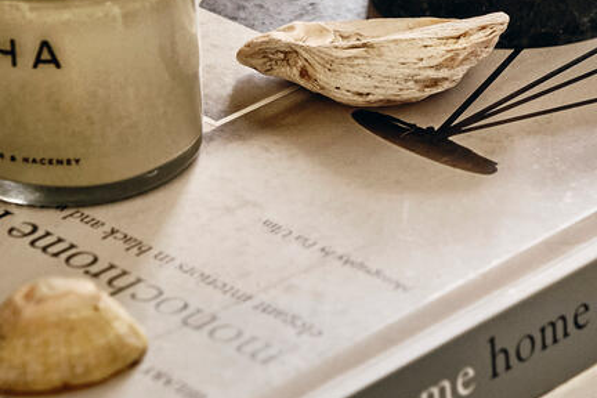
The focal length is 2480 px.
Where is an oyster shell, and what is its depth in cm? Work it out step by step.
Location: (375, 57)
Opposite edges: (242, 62), (494, 46)
Apparent size = sqrt((494 - 242)^2 + (62 - 46)^2) = 253 px
Actual size ≈ 8.2 cm
Depth = focal length * actual size / apparent size = 2480 * 8.2 / 253 = 80.4 cm
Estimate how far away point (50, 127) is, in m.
0.753
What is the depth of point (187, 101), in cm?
78.0
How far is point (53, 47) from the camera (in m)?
0.739
